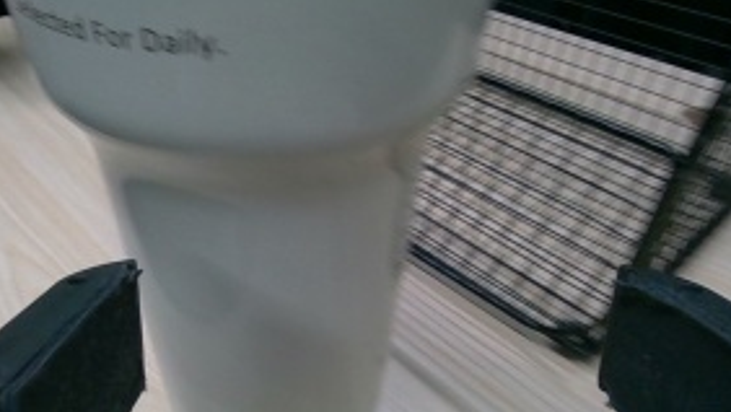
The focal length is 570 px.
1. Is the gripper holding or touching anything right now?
No, its fingers are open.
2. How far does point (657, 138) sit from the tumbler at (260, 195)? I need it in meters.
0.376 meters
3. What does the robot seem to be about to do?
Probably grasp the pale cup-like container.
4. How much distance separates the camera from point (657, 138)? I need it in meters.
0.414 meters
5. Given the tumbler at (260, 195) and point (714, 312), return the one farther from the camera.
The tumbler at (260, 195)
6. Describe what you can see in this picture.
A pale grey or white cup-like container with a wider top and some dark printed lettering stands close to the camera. Behind it on the right is a black wire mesh basket or rack, resting on a light wood-grain surface. Two dark gripper fingers show at the lower left and right edges.
